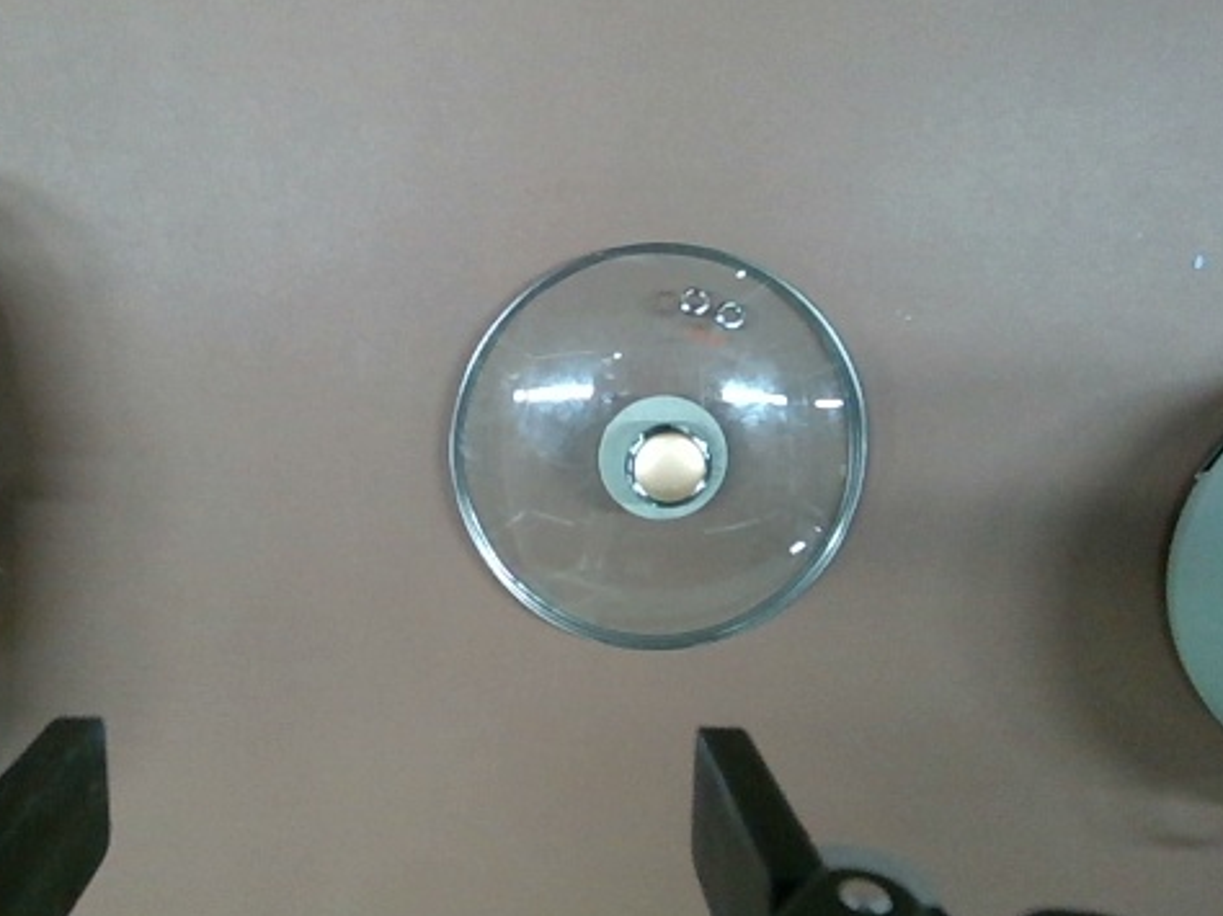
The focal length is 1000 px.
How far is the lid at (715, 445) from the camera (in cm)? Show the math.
Physical size ≈ 24.1 cm
Endpoints: (450, 445), (865, 445)
Size in the image = 865 - 450 = 415 px
Distance from the camera = focal length × physical size / size in the image = 1000 × 24.1 / 415 = 58.1 cm
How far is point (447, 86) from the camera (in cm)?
56.7
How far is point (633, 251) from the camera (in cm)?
57.2
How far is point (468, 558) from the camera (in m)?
0.603
